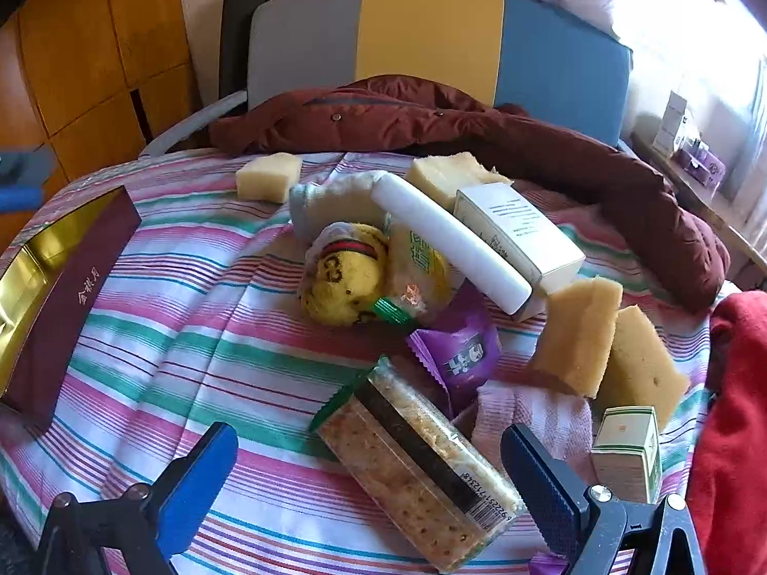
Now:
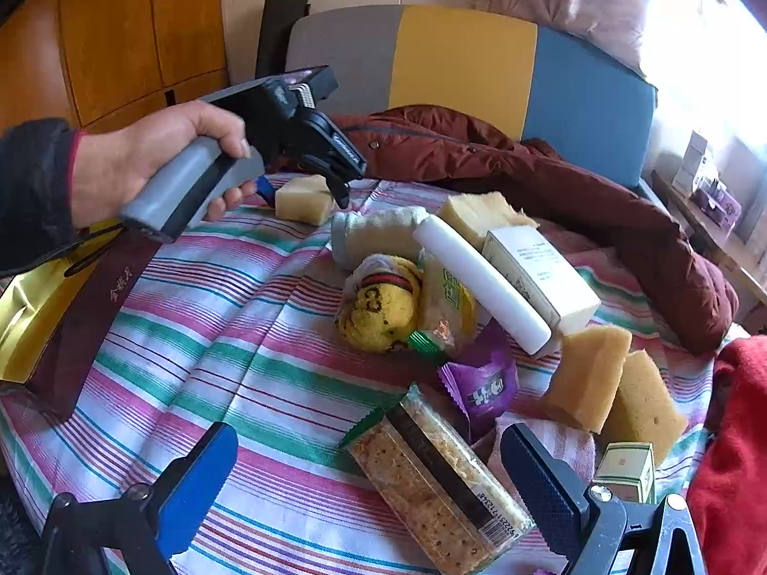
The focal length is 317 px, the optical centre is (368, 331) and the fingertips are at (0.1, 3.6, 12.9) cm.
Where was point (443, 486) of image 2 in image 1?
[422, 468]
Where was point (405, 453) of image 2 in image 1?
[378, 433]
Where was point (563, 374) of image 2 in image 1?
[550, 336]
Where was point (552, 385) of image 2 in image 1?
[539, 349]
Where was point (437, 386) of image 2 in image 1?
[409, 356]
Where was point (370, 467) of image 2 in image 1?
[342, 451]
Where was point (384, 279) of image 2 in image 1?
[343, 247]
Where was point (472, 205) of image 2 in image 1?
[439, 166]
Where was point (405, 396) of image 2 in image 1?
[373, 370]
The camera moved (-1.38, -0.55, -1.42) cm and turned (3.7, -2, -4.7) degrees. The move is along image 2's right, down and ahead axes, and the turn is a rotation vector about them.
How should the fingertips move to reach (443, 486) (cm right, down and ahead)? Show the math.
Match in image 1: (422, 468)
Lens distortion: too large to triangulate
Depth ≈ 13.7 cm
Right of the camera ≈ 3.6 cm
Down from the camera ≈ 7.5 cm
Offset = (right, down, depth) − fingertips = (3.6, 7.5, 13.7) − (0.1, 3.6, 12.9) = (3.5, 3.9, 0.8) cm
Would the fingertips close on that exact spot? no
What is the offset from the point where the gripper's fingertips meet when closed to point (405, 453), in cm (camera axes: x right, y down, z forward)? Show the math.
Match in image 1: (378, 433)
Lens distortion: too large to triangulate
Depth ≈ 15.1 cm
Right of the camera ≈ 1.9 cm
Down from the camera ≈ 6.2 cm
Offset = (right, down, depth) − fingertips = (1.9, 6.2, 15.1) − (0.1, 3.6, 12.9) = (1.8, 2.6, 2.2) cm
Would the fingertips close on that exact spot? no
